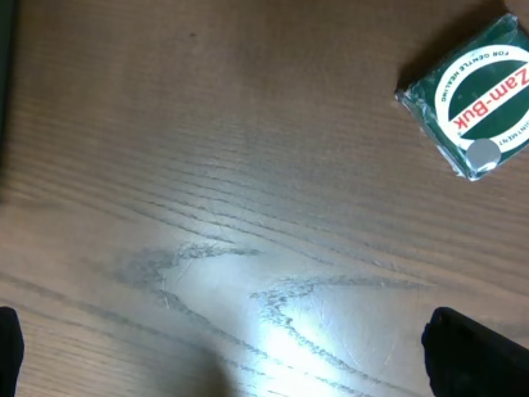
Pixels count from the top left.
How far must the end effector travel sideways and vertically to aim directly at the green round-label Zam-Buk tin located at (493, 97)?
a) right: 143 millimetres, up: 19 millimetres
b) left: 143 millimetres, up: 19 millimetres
a
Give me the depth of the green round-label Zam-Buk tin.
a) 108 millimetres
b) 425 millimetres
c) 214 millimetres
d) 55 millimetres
c
